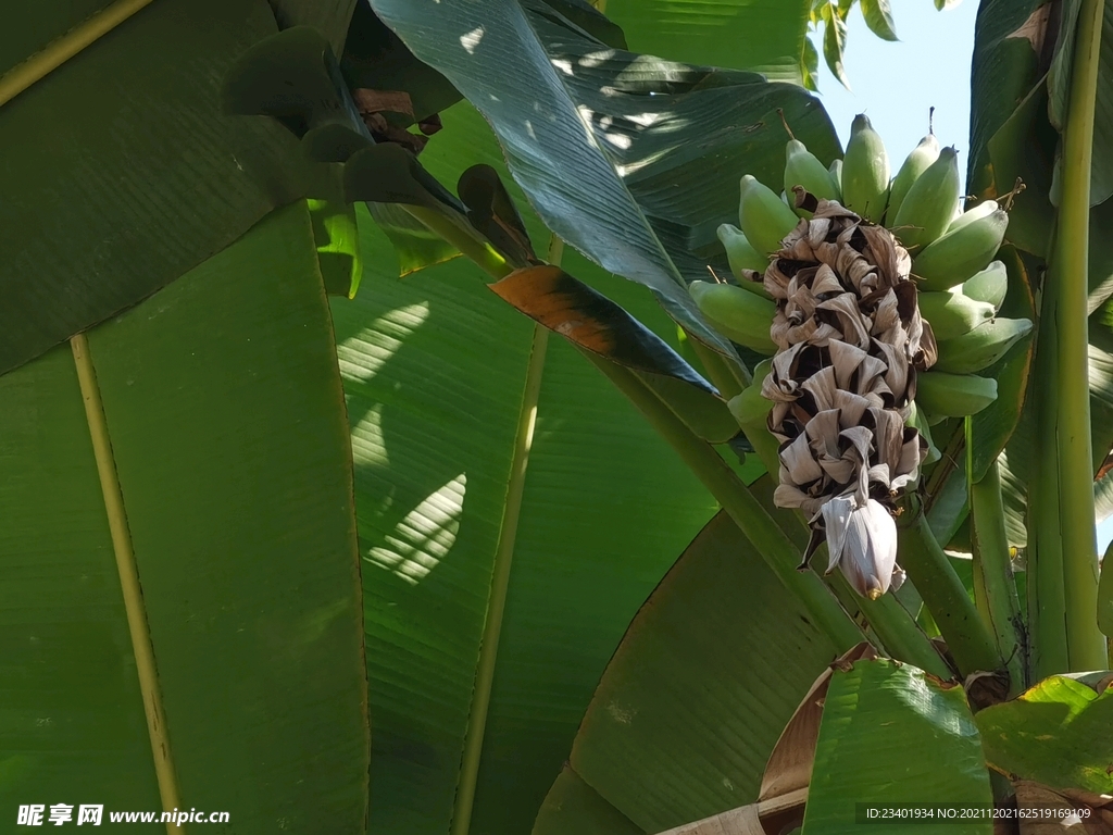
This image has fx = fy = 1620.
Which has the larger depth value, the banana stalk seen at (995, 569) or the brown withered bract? the banana stalk
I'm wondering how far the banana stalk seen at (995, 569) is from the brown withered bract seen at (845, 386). 0.42 m
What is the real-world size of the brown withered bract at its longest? 0.26 m
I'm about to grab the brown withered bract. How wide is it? 0.10 m
